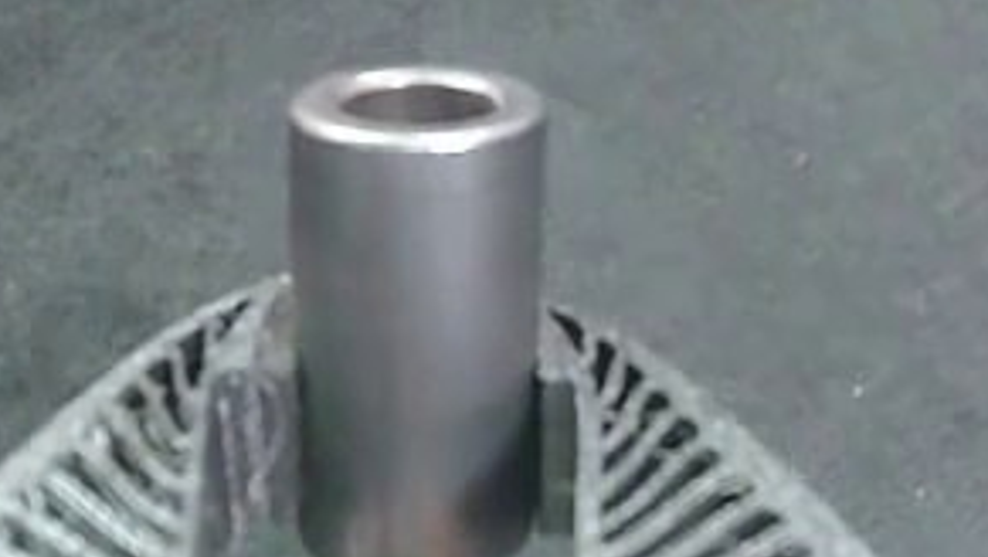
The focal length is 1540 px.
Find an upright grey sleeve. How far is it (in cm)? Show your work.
Pixel: (415, 300)
Edge pixels: (297, 324), (541, 324)
Span in pixels = 541 - 297 = 244 px
Real span: about 1.8 cm
Depth = focal length * real span / span in pixels = 1540 * 1.8 / 244 = 11.4 cm
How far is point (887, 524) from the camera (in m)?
0.176
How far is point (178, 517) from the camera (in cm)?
9.9
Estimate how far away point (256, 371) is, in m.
0.114
